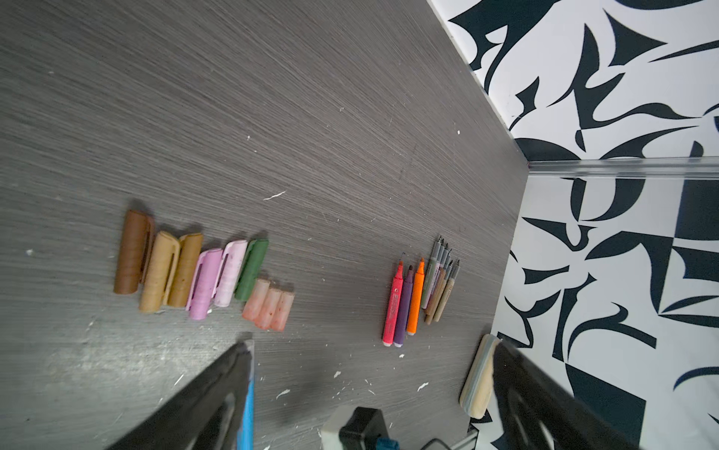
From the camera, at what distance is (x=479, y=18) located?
16.48 inches

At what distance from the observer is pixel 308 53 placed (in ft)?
0.88

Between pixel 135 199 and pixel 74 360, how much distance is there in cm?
11.4

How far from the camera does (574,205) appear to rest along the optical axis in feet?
2.29

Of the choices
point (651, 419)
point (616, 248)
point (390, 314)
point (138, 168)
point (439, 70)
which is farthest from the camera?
point (616, 248)

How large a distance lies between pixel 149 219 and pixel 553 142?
2.705ft

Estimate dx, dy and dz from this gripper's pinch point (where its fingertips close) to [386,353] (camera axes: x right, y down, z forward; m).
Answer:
(0.030, 0.160, 0.315)

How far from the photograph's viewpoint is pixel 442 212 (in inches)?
18.44

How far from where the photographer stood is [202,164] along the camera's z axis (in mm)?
217

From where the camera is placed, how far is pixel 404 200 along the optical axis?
395 millimetres

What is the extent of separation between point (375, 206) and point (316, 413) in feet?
0.88

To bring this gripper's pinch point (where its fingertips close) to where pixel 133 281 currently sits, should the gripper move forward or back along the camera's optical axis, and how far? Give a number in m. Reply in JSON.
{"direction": "forward", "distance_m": 0.093}

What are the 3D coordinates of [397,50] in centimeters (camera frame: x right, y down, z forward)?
(4.1, -21.5, 35.2)

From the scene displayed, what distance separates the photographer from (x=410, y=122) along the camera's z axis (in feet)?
1.26

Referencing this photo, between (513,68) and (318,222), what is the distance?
0.48 metres

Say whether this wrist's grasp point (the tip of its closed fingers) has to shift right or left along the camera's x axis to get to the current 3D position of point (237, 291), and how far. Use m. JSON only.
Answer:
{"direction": "left", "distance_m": 0.125}

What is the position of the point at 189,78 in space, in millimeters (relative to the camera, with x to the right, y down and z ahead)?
(-147, -104, 205)

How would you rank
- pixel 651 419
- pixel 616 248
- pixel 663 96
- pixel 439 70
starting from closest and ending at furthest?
pixel 439 70 → pixel 663 96 → pixel 651 419 → pixel 616 248

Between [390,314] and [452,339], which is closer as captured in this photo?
[390,314]

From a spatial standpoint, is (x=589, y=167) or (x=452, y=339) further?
(x=589, y=167)

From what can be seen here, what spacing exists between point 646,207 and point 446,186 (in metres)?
0.54

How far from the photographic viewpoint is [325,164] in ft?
0.97

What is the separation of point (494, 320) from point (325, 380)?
2.000 ft

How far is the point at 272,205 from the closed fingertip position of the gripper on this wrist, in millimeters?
203

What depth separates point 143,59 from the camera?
0.19 meters

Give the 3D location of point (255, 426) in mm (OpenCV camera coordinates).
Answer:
(-125, 218, 276)

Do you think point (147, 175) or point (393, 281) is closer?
point (147, 175)
